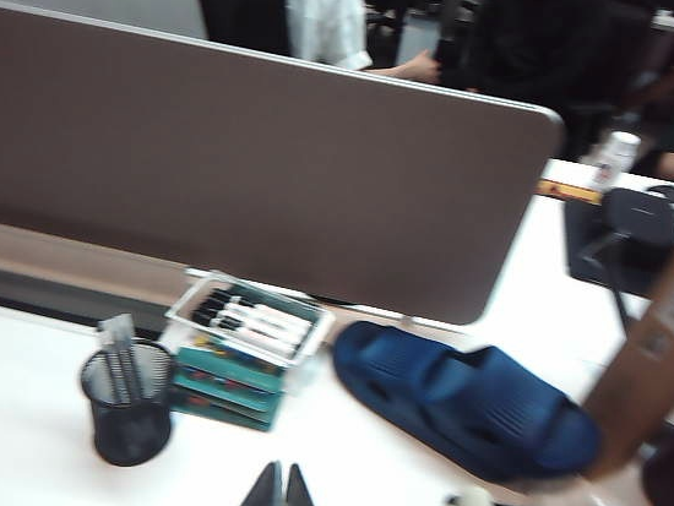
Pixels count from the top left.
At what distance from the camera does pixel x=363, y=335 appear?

Looks like 28.6 inches.

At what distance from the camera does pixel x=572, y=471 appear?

Looks like 22.5 inches.

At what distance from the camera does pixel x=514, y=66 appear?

Looks like 90.2 inches.

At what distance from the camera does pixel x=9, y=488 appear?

Looks like 21.2 inches.

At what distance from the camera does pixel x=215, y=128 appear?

Looks like 26.5 inches.

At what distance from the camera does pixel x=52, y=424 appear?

Looks like 23.7 inches.

